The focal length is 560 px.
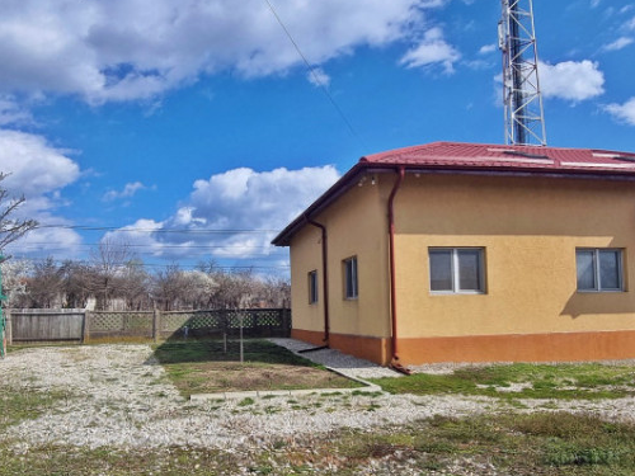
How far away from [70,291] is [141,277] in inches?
224

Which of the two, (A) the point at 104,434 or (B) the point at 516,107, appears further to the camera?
(B) the point at 516,107

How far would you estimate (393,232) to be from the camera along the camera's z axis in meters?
11.0

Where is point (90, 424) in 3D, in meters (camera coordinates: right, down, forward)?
(-2.85, 2.38, 6.78)

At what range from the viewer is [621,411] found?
685 cm

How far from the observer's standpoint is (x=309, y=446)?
5515mm

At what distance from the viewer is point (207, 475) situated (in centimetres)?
463

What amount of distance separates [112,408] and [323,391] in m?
3.23

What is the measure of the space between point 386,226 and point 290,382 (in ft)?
11.7

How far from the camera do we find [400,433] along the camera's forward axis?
19.5 feet

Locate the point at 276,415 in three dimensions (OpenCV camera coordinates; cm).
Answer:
(-54, 236, 711)

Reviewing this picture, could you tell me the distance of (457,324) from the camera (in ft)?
36.6

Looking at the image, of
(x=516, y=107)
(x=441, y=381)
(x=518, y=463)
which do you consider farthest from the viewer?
(x=516, y=107)

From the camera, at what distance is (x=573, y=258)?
1194 centimetres

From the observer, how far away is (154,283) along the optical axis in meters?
41.7

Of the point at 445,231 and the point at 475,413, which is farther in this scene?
the point at 445,231

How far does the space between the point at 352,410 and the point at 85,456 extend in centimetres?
343

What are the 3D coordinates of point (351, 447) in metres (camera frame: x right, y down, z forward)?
(0.34, 2.12, 5.40)

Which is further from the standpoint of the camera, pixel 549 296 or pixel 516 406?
pixel 549 296

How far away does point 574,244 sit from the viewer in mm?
11987

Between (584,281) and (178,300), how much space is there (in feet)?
99.9

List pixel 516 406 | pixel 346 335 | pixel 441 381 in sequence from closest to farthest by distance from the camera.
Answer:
pixel 516 406 → pixel 441 381 → pixel 346 335

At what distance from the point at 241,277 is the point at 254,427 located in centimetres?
4337
